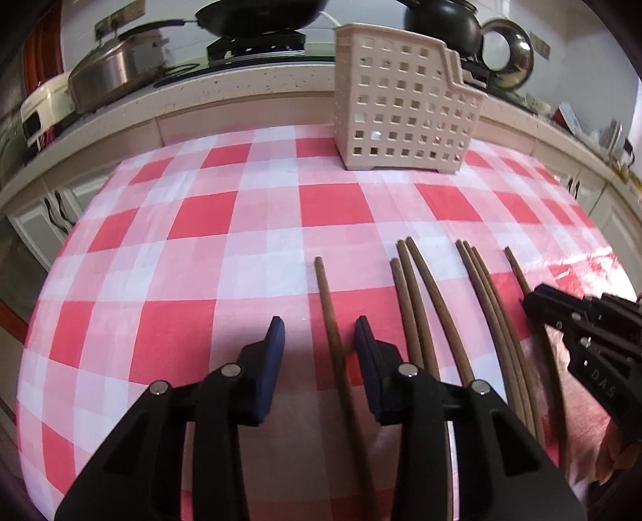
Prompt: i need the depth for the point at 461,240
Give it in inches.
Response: 7.0

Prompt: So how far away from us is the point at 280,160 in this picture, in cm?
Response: 25.1

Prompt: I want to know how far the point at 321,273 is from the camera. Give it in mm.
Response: 155

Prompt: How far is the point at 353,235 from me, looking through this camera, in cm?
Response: 17.8

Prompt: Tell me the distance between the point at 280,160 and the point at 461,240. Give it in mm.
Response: 198

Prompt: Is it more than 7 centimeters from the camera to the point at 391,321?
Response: yes

